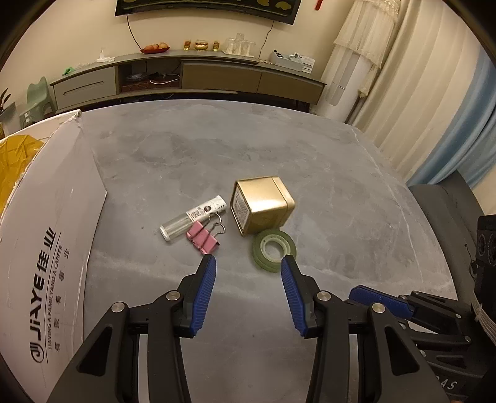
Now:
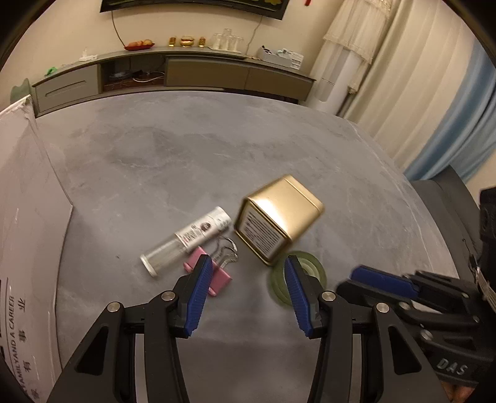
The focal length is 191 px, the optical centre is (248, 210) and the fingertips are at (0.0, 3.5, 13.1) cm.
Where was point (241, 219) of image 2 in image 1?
[231, 203]
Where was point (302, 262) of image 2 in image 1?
[277, 238]
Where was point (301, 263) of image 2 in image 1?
[277, 239]
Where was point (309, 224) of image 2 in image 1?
[285, 213]
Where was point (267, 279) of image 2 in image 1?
[248, 248]
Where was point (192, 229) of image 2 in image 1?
[198, 210]
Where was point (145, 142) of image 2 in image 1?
[164, 145]
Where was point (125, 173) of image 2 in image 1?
[149, 168]
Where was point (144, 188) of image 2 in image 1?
[163, 180]
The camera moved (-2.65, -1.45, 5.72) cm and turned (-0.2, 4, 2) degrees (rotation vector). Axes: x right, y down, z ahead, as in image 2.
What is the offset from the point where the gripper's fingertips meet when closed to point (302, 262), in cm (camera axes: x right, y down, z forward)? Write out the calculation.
Match in image 1: (277, 238)
Lens distortion: small
With the camera's turn undone = (277, 238) rotated by (0.2, -4, -2) degrees = (264, 236)
Disparity in x = 264 - 302 = -38 px
Pixels from centre = 264 - 248 = 16 px
Depth = (focal length × move right - pixels from centre × move ahead) / disparity = (191 × (-2.65) - 16 × 5.72) / (-38) = (-506.15 - 91.52) / (-38) = -597.67 / (-38) = 15.7 cm
Right of the camera ≈ 4.7 cm
Down from the camera ≈ 4.5 cm
From the fingertips = (right, down, depth) - fingertips = (4.7, 4.5, 15.7) - (0.0, 3.5, 13.1) = (4.7, 1.0, 2.6) cm
Between the fingers? no
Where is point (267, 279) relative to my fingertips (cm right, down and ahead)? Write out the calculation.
Match in image 1: (248, 248)
Lens distortion: small
With the camera's turn undone = (248, 248) rotated by (0.2, -4, -2) degrees = (236, 248)
Disparity in x = 236 - 267 = -31 px
Pixels from centre = 236 - 248 = -12 px
Depth = (focal length × move right - pixels from centre × move ahead) / disparity = (191 × (-2.65) - (-12) × 5.72) / (-31) = (-506.15 - (-68.64)) / (-31) = -437.51 / (-31) = 14.1 cm
Right of the camera ≈ 1.5 cm
Down from the camera ≈ 5.3 cm
From the fingertips = (right, down, depth) - fingertips = (1.5, 5.3, 14.1) - (0.0, 3.5, 13.1) = (1.5, 1.8, 1.0) cm
Between the fingers? no
